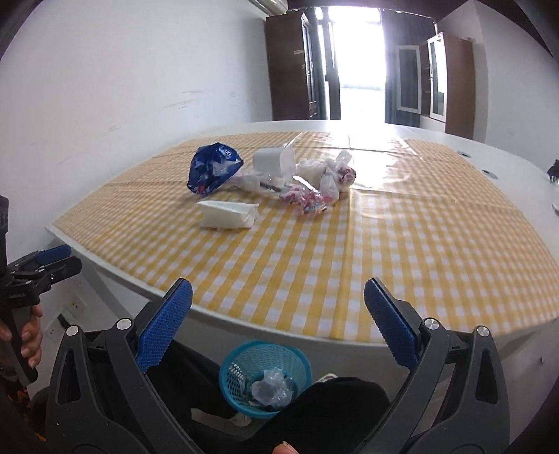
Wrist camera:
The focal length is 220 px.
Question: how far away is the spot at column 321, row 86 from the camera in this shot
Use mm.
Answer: 2770

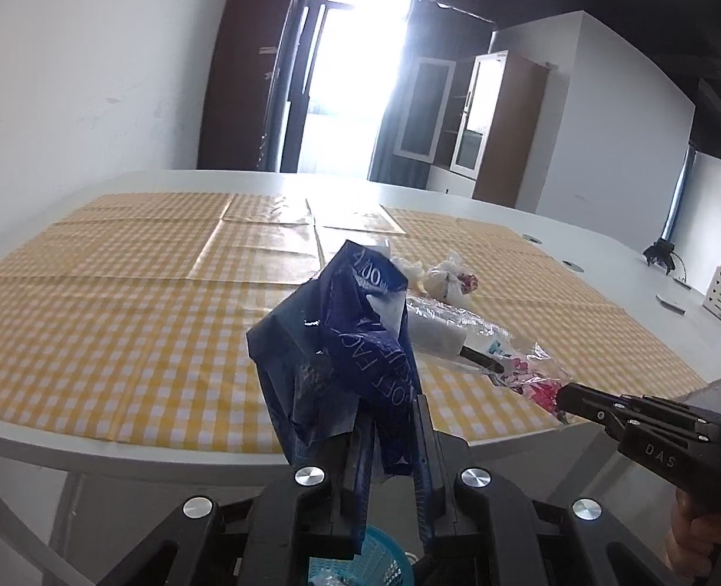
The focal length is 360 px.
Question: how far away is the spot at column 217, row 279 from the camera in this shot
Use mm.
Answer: 447

